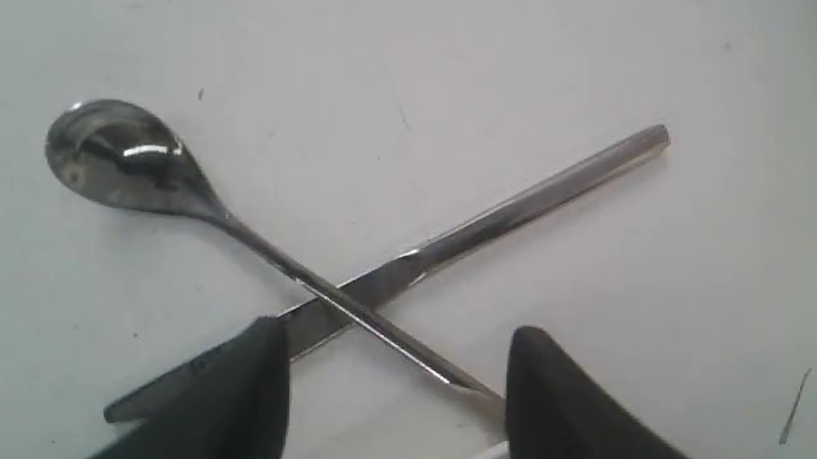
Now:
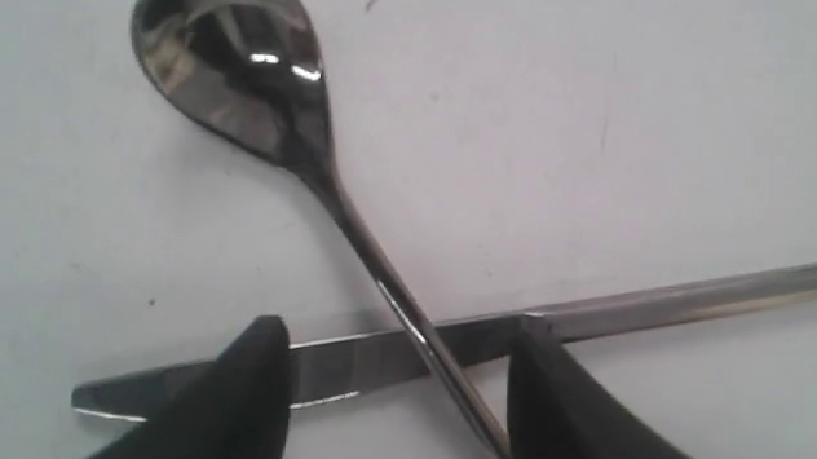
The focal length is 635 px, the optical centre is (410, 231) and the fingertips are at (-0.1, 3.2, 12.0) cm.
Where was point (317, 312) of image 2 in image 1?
[252, 304]
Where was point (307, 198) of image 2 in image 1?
[210, 230]
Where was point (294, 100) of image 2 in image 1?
[168, 170]
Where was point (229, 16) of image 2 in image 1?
[97, 135]
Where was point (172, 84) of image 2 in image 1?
[80, 186]
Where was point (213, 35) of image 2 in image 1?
[96, 149]
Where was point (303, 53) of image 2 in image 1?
[159, 140]
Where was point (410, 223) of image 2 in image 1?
[290, 222]
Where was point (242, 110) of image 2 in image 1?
[132, 187]
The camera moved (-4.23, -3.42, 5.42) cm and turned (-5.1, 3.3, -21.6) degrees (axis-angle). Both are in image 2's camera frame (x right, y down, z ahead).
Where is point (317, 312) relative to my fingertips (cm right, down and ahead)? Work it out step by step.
Same point in image 1: (252, 304)
Lens distortion: small
With the camera's turn undone = (252, 304) rotated by (5.1, -3.3, 21.6) degrees = (208, 178)
Disparity in y = 178 − 312 = -134 px
Pixels from centre = 178 − 231 = -53 px
Depth = (focal length × move down − pixels from centre × move ahead) ÷ disparity = (635 × (-3.42) − (-53) × 5.42) ÷ (-134) = (-2171.7 − (-287.26)) ÷ (-134) = -1884.44 ÷ (-134) = 14.1 cm
Right of the camera = (x − centre x) × depth ÷ focal length = (317 − 410) × 14.1 ÷ 635 = -2.1 cm
Down from the camera = (y − centre y) × depth ÷ focal length = (312 − 231) × 14.1 ÷ 635 = 1.8 cm
From the fingertips = (right, down, depth) − fingertips = (-2.1, 1.8, 14.1) − (-0.1, 3.2, 12.0) = (-2.0, -1.4, 2.1) cm
Would closing now pinch that exact spot? no
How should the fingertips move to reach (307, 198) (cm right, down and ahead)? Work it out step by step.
Same point in image 1: (210, 230)
Lens distortion: small
With the camera's turn undone = (210, 230) rotated by (5.1, -3.3, 21.6) degrees = (193, 91)
Disparity in x = 193 − 307 = -114 px
Pixels from centre = 193 − 410 = -217 px
Depth = (focal length × move right − pixels from centre × move ahead) ÷ disparity = (635 × (-4.23) − (-217) × 5.42) ÷ (-114) = (-2686.05 − (-1176.14)) ÷ (-114) = -1509.91 ÷ (-114) = 13.2 cm
Right of the camera = (x − centre x) × depth ÷ focal length = (307 − 410) × 13.2 ÷ 635 = -2.1 cm
Down from the camera = (y − centre y) × depth ÷ focal length = (198 − 231) × 13.2 ÷ 635 = -0.7 cm
From the fingertips = (right, down, depth) − fingertips = (-2.1, -0.7, 13.2) − (-0.1, 3.2, 12.0) = (-2.0, -3.9, 1.2) cm
Would closing now pinch that exact spot? no
